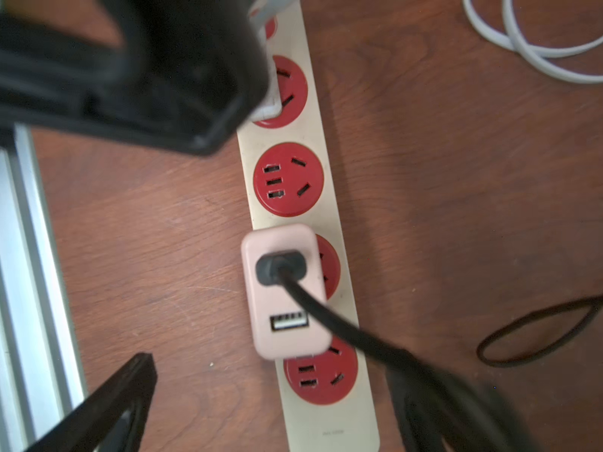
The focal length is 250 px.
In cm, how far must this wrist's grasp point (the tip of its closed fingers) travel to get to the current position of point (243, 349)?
7.0

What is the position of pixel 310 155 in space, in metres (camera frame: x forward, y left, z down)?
(0.130, -0.004, -0.034)

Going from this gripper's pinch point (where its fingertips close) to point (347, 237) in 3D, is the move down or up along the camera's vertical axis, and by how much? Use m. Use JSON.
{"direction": "up", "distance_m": 0.043}

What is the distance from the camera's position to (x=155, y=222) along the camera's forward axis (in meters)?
0.155

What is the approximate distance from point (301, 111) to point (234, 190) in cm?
6.0

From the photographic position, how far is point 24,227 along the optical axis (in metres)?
0.152

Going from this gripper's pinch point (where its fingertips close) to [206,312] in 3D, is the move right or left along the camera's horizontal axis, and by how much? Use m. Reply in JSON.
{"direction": "left", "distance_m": 0.050}

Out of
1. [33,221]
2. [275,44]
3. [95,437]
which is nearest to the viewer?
[95,437]

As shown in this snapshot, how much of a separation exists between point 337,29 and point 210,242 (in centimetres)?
14.8

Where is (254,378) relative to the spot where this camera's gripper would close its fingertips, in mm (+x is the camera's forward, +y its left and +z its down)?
(61, 19, 39)

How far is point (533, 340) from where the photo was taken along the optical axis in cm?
16.6

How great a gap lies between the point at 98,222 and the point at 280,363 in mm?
142

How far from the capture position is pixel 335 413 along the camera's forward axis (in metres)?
0.131

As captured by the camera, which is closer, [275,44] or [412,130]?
[275,44]

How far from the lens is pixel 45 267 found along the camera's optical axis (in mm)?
152

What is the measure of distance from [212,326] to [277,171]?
0.328ft

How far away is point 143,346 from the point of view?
15.4 centimetres

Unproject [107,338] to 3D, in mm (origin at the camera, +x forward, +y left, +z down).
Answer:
(154, 127, 69)

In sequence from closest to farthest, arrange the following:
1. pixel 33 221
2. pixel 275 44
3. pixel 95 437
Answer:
pixel 95 437 < pixel 275 44 < pixel 33 221

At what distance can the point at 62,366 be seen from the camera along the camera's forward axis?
0.152m

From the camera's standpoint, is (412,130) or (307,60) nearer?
(307,60)

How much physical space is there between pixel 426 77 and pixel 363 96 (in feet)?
0.128

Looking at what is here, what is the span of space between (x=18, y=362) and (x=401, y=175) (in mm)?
274

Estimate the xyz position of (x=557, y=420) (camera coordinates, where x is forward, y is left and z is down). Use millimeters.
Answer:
(167, -146, 105)

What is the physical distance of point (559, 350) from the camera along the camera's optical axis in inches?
6.57

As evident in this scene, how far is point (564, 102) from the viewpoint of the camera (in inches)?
6.61
